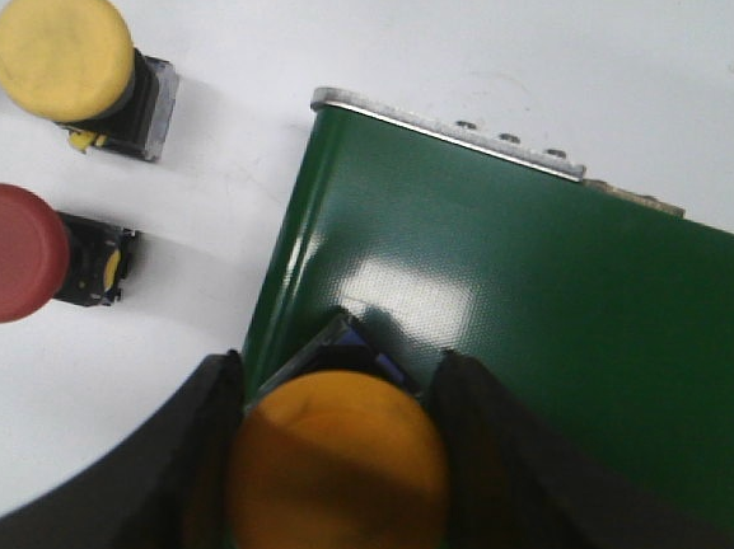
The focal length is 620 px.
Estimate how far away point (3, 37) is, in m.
0.17
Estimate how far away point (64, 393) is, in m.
0.24
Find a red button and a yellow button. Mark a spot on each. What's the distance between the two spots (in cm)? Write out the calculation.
Red button: pixel (0, 245), depth: about 16.9 cm
Yellow button: pixel (62, 51), depth: about 17.1 cm
Difference across the image: about 5.5 cm
Depth difference = 17.1 - 16.9 = 0.2 cm
Straight-line distance = sqrt(difference across the image^2 + depth difference^2) = sqrt(5.5^2 + 0.2^2) = 5.5 cm
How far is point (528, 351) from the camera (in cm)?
18.2
